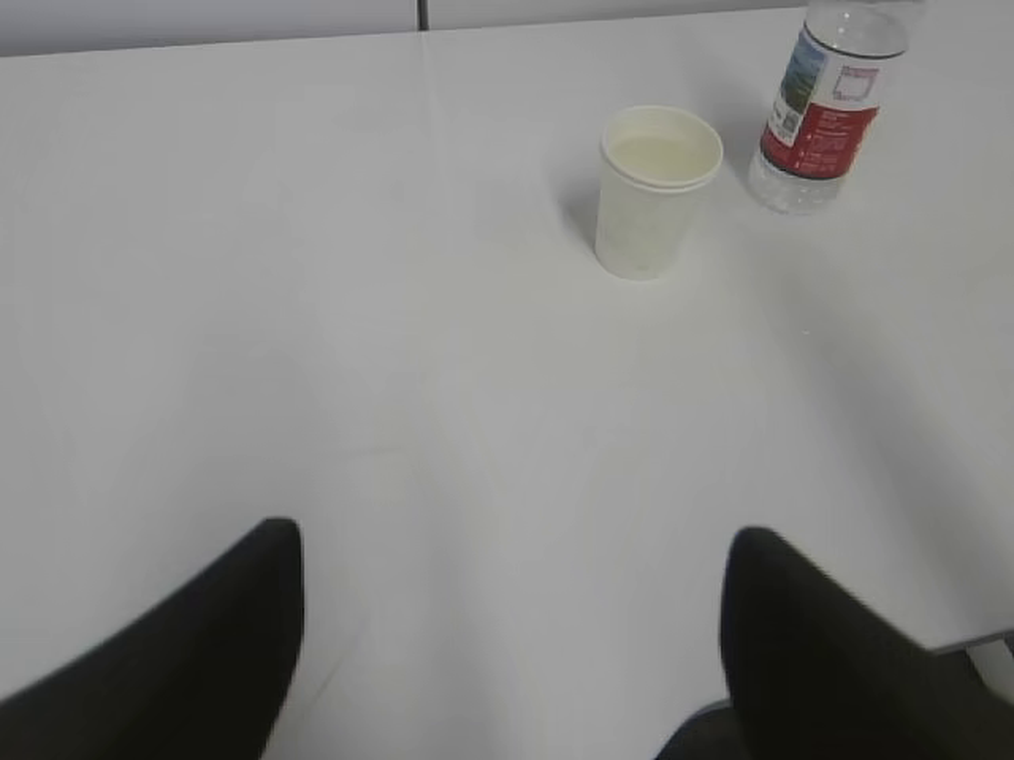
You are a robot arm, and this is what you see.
1. The arm must reach the bottle at pixel (853,40), starting from the cup; which direction across the image is that, right or left?
right
2. If this photo were flipped left-to-right, would the bottle at pixel (853,40) appear to the left or right of the cup?
left
